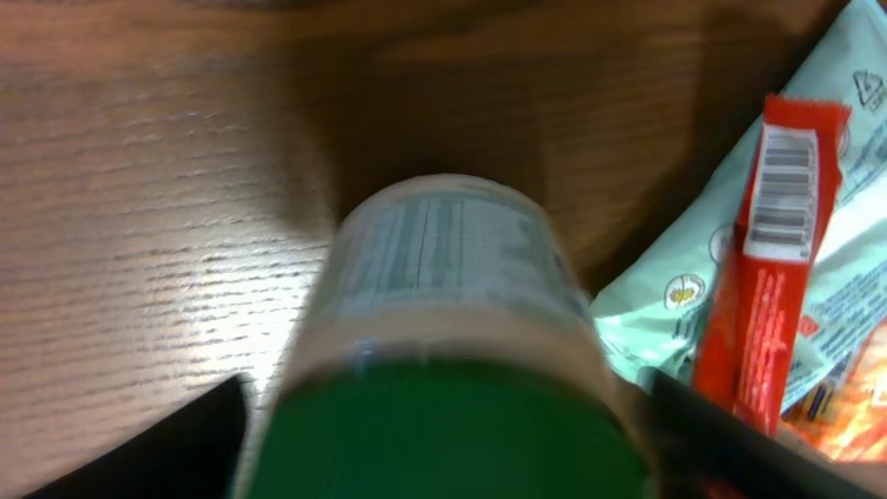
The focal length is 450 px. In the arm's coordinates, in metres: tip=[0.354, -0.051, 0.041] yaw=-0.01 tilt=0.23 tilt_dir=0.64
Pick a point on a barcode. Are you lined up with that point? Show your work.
Barcode: at (786, 180)
Going straight down, the gripper lands at: (409, 309)
Gap right in the image ≈ 0.091 m
Gap up in the image ≈ 0.046 m
Image right, in the arm's axes = (cos(yaw), sin(yaw)) = (cos(-0.01), sin(-0.01)) = (1.000, -0.010)
Image up, in the arm's axes = (-sin(yaw), cos(yaw)) = (0.010, 1.000)
Move = gap right × image right + gap up × image up = 0.091 × (1.000, -0.010) + 0.046 × (0.010, 1.000) = (0.091, 0.045) m
Target = tip + move = (0.354, -0.051) + (0.091, 0.045) = (0.445, -0.006) m
Length of the move = √(0.091² + 0.045²) = 0.102 m
Lined up (within 0.02 m)? 0.102 ≥ 0.02, so no
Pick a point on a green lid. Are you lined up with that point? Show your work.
Green lid: at (405, 429)
Going straight down, the gripper lands at: (409, 309)
Gap right in the image ≈ -0.010 m
Gap up in the image ≈ 0.023 m (as if seen from straight overhead; perspective puts the point's pixel below the landing spot)
Image right, in the arm's axes = (cos(yaw), sin(yaw)) = (cos(-0.01), sin(-0.01)) = (1.000, -0.010)
Image up, in the arm's axes = (-sin(yaw), cos(yaw)) = (0.010, 1.000)
Move = gap right × image right + gap up × image up = -0.010 × (1.000, -0.010) + 0.023 × (0.010, 1.000) = (-0.010, 0.023) m
Target = tip + move = (0.354, -0.051) + (-0.010, 0.023) = (0.344, -0.028) m
Length of the move = √((-0.010)² + 0.023²) = 0.025 m
Lined up (within 0.02 m)? 0.025 ≥ 0.02, so no
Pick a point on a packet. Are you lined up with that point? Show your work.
Packet: at (740, 373)
Going straight down, the gripper lands at: (409, 309)
Gap right in the image ≈ 0.088 m
Gap up in the image ≈ -0.008 m
Image right, in the arm's axes = (cos(yaw), sin(yaw)) = (cos(-0.01), sin(-0.01)) = (1.000, -0.010)
Image up, in the arm's axes = (-sin(yaw), cos(yaw)) = (0.010, 1.000)
Move = gap right × image right + gap up × image up = 0.088 × (1.000, -0.010) + (-0.008) × (0.010, 1.000) = (0.088, -0.009) m
Target = tip + move = (0.354, -0.051) + (0.088, -0.009) = (0.442, -0.060) m
Length of the move = √(0.088² + (-0.009)²) = 0.088 m
Lined up (within 0.02 m)? 0.088 ≥ 0.02, so no
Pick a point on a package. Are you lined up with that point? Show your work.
Package: at (652, 305)
Going straight down, the gripper lands at: (409, 309)
Gap right in the image ≈ 0.071 m
Gap up in the image ≈ 0.006 m
Image right, in the arm's axes = (cos(yaw), sin(yaw)) = (cos(-0.01), sin(-0.01)) = (1.000, -0.010)
Image up, in the arm's axes = (-sin(yaw), cos(yaw)) = (0.010, 1.000)
Move = gap right × image right + gap up × image up = 0.071 × (1.000, -0.010) + 0.006 × (0.010, 1.000) = (0.071, 0.005) m
Target = tip + move = (0.354, -0.051) + (0.071, 0.005) = (0.425, -0.046) m
Length of the move = √(0.071² + 0.005²) = 0.071 m
Lined up (within 0.02 m)? 0.071 ≥ 0.02, so no
